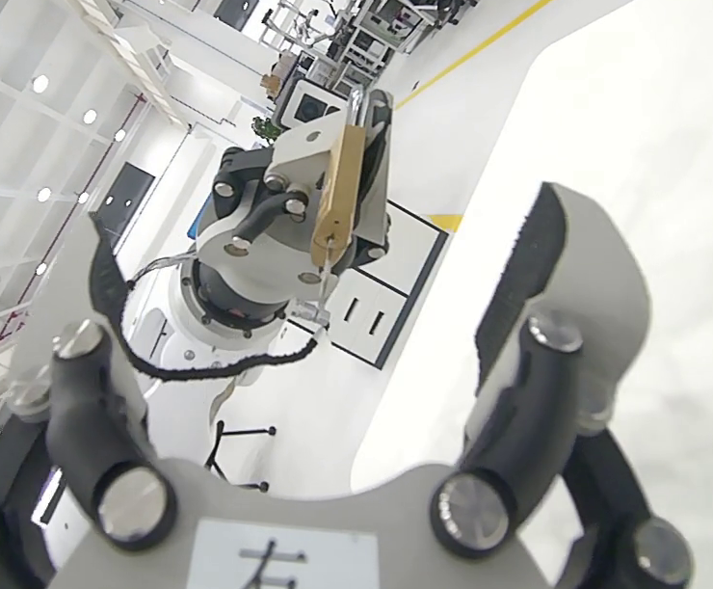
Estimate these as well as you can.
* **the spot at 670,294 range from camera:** 0.310 meters
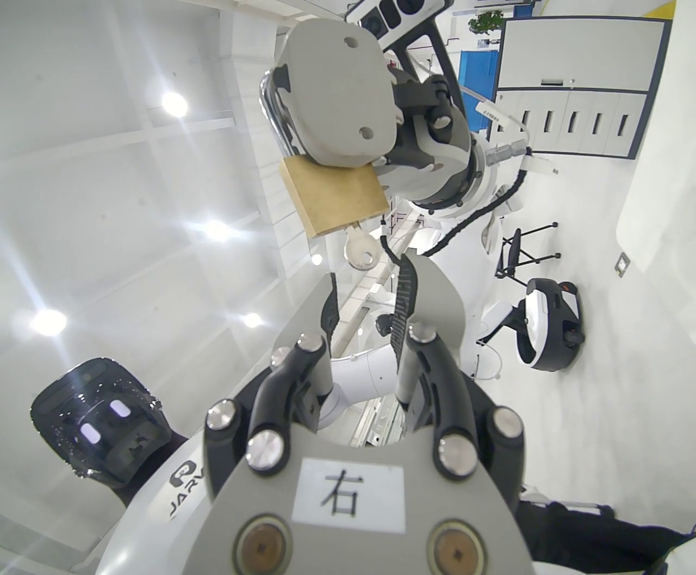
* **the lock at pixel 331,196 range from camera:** 0.114 meters
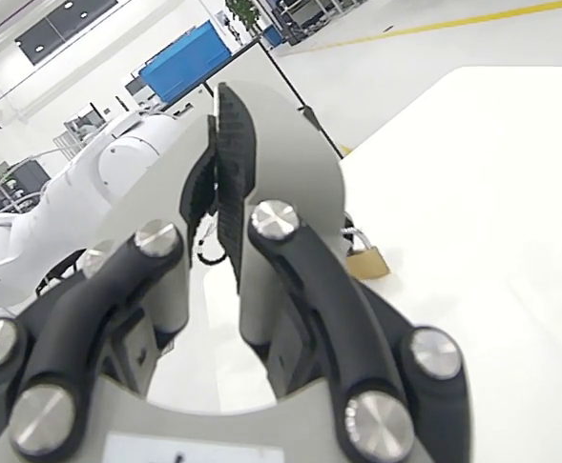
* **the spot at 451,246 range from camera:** 0.515 meters
